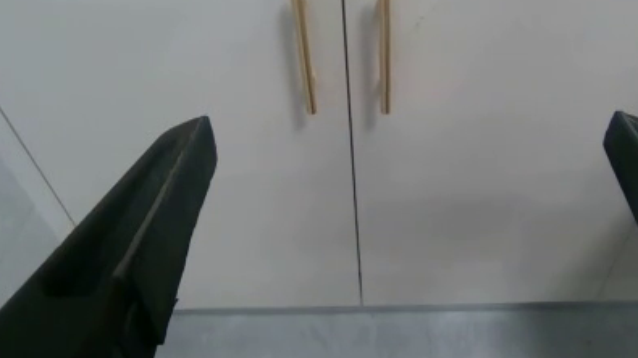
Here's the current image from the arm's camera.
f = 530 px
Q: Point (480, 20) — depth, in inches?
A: about 19.1 in
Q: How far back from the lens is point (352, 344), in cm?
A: about 95.2 cm
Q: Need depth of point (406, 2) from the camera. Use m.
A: about 0.476 m
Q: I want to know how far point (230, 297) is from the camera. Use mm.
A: about 878 mm
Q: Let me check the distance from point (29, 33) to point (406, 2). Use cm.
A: about 36.5 cm
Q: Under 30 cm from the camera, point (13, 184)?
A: nope
